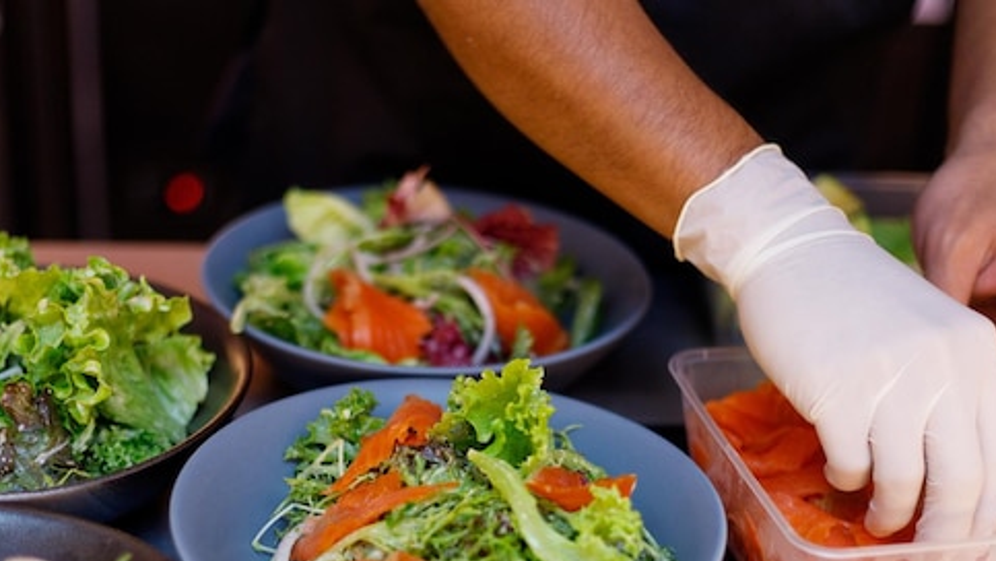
Operator: How far are the serving dish near (x=599, y=434) and the smoked salmon piece near (x=357, y=512) from each other? A rough figure will do.
Robot: 5 inches.
Operator: distance from camera to the serving dish near (x=599, y=434)? A rough figure will do.
Robot: 37 inches.
Operator: the depth at the white latex glove? A rough figure will do.
Robot: 34 inches.
Operator: how much deeper in the frame is the sliced onion near (x=485, y=312) than the point at (x=444, y=553)
A rough figure will do.
Robot: 10 inches.
